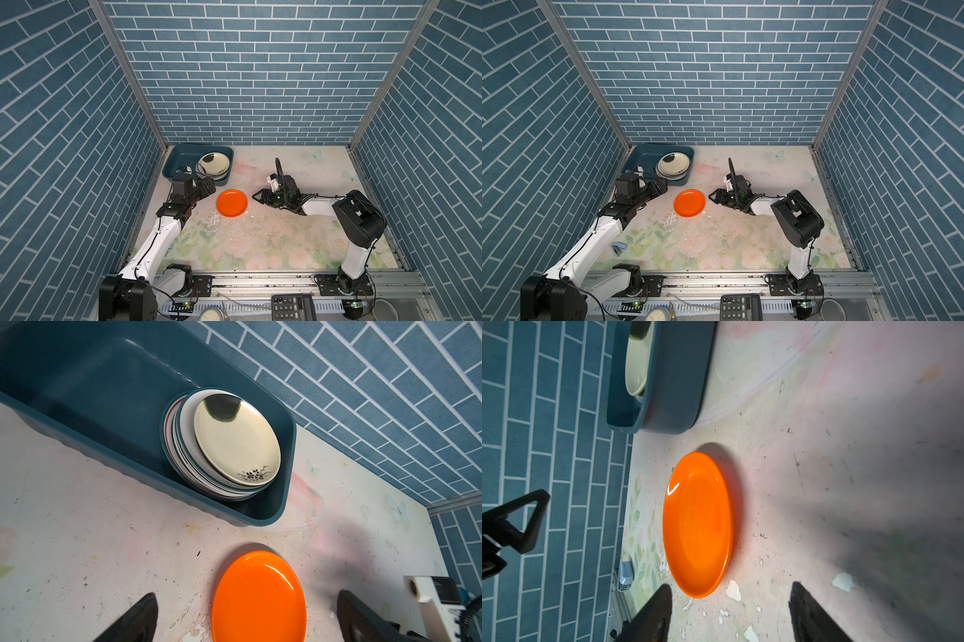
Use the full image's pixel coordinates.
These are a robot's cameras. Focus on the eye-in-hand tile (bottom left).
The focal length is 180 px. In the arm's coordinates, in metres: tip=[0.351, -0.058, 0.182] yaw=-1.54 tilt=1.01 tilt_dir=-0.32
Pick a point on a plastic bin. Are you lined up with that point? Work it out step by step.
Plastic bin: pixel (76, 370)
Where the gripper would land if it went straight down: (178, 595)
Gap right in the image ≈ -0.181 m
Gap up in the image ≈ 0.269 m
Image right, in the arm's axes = (cos(yaw), sin(yaw)) = (cos(-1.54), sin(-1.54)) = (0.031, -1.000)
Image up, in the arm's axes = (-sin(yaw), cos(yaw)) = (1.000, 0.031)
Move = gap right × image right + gap up × image up = -0.181 × (0.031, -1.000) + 0.269 × (1.000, 0.031) = (0.263, 0.189) m
Target = tip + move = (0.351, -0.058) + (0.263, 0.189) = (0.614, 0.131) m
Distance to move = √(0.263² + 0.189²) = 0.324 m
Lined up (within 0.02 m)? 0.324 ≥ 0.02, so no
